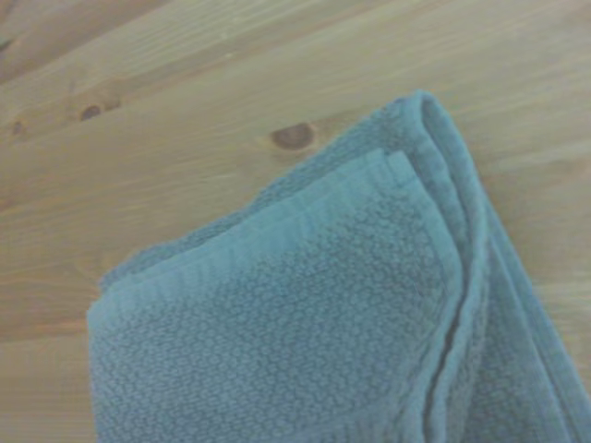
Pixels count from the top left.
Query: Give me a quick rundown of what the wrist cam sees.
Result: A folded blue-grey cloth with a bumpy weave lies on a light wooden surface. The wood shows visible grain and a few dark knots. The image is a bit blurry.
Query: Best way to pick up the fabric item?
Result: Pinch a folded edge and lift gently
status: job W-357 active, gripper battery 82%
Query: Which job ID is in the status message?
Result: The job ID is W-357.
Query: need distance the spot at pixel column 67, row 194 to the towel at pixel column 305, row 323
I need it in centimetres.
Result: about 20.1 centimetres
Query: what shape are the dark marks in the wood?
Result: Roughly oval
